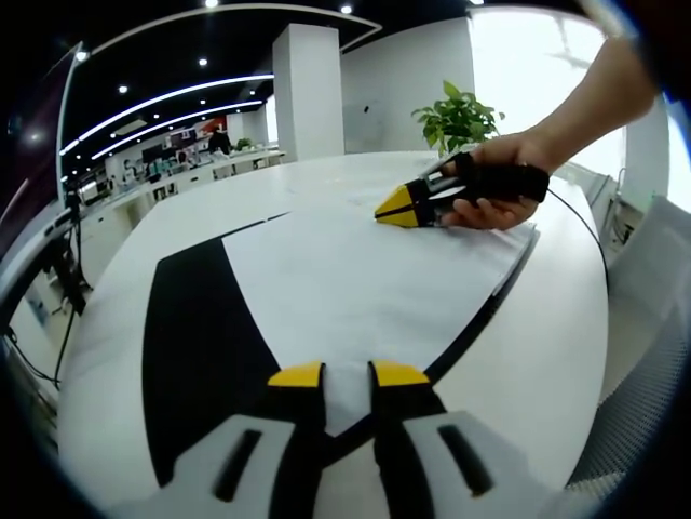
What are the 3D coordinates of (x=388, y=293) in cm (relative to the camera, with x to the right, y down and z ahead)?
(3.1, 2.6, 17.1)

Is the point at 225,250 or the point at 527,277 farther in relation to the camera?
the point at 225,250

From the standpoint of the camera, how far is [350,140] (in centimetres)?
351.8

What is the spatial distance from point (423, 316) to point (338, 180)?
0.477 metres

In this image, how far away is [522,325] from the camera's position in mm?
132

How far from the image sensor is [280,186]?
54.3cm

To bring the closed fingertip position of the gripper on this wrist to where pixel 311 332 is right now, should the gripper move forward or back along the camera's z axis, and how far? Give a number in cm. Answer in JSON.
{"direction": "forward", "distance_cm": 3.0}

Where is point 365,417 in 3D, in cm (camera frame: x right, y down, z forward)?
(0.9, 8.0, 9.5)

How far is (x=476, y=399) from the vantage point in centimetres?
9.4

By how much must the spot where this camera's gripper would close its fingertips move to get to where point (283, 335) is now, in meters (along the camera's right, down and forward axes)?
(-0.047, -0.007, 0.028)

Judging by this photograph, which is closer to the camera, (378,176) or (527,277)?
(527,277)

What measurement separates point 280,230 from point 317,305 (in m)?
0.157

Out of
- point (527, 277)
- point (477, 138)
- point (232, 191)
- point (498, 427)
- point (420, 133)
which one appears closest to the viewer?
point (498, 427)

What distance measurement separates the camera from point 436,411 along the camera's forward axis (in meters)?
0.064

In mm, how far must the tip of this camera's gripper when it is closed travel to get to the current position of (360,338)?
24

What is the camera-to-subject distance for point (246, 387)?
11.0 centimetres

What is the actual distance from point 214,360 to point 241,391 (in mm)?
35

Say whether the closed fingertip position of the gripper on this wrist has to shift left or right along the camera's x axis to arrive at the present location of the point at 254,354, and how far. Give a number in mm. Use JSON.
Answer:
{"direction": "left", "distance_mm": 65}

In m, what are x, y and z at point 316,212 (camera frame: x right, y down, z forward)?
(-0.046, -0.070, 0.329)

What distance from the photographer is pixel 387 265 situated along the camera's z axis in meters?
0.202

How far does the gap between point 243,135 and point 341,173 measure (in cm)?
691.9

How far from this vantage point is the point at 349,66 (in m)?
2.908

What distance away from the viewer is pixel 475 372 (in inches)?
4.32

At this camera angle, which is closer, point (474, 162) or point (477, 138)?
point (474, 162)

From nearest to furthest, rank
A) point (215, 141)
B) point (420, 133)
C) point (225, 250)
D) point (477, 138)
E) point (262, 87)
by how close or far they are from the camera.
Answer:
point (225, 250) → point (477, 138) → point (420, 133) → point (215, 141) → point (262, 87)

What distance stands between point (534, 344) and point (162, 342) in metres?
0.291

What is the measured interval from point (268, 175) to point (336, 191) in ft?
1.381
